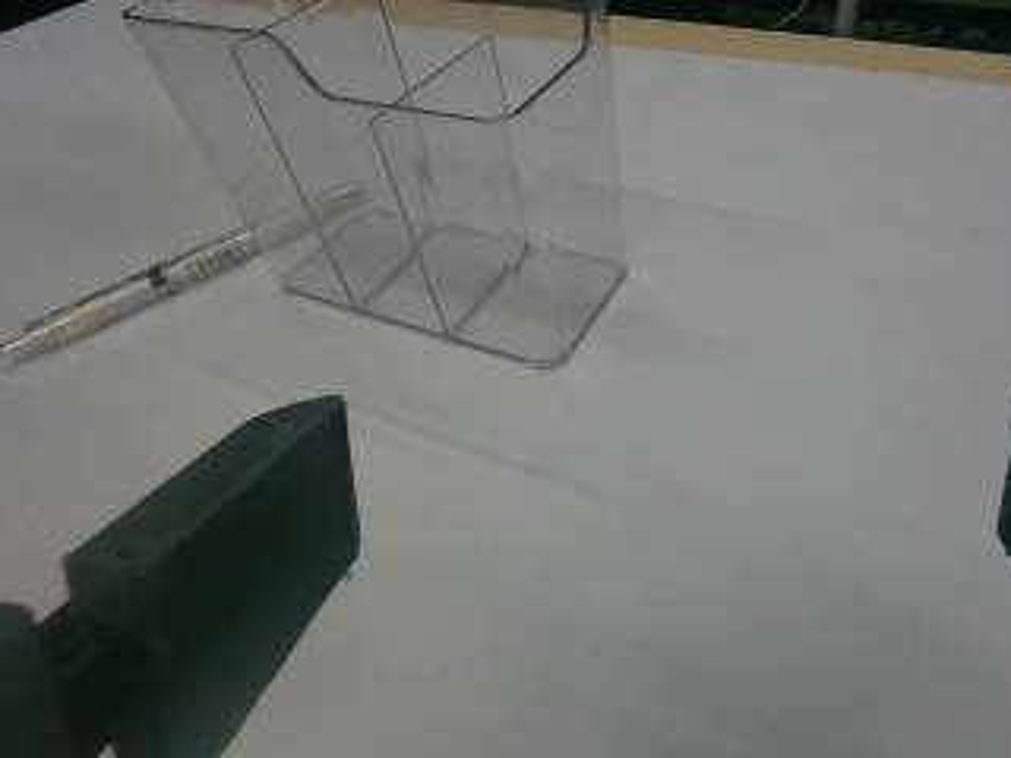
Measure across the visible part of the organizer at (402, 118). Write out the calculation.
Real size ≈ 13.4 cm
Edges: (222, 183), (617, 183)
Size in pixels = 617 - 222 = 395 px
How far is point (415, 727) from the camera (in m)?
0.15
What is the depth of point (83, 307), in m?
0.25
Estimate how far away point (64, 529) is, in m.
0.20
